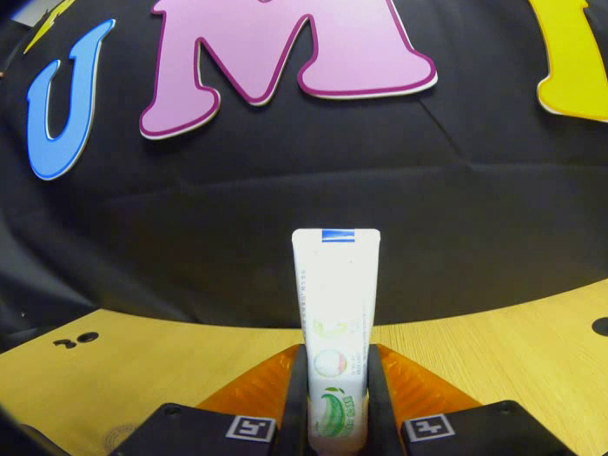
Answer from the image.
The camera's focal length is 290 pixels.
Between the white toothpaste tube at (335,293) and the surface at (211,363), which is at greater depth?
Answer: The surface at (211,363) sits farther back.
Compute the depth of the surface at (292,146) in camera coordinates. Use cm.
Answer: Maybe 28.5 centimeters.
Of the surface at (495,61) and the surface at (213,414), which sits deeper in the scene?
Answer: The surface at (495,61) is more distant.
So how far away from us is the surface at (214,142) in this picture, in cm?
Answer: Maybe 29.5 centimeters.
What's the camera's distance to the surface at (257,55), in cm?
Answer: About 25.1 centimeters from the camera.
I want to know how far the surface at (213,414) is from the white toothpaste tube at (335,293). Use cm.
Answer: Somewhere around 7.4 centimeters.
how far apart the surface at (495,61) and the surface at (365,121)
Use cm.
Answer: Around 18.8 centimeters.
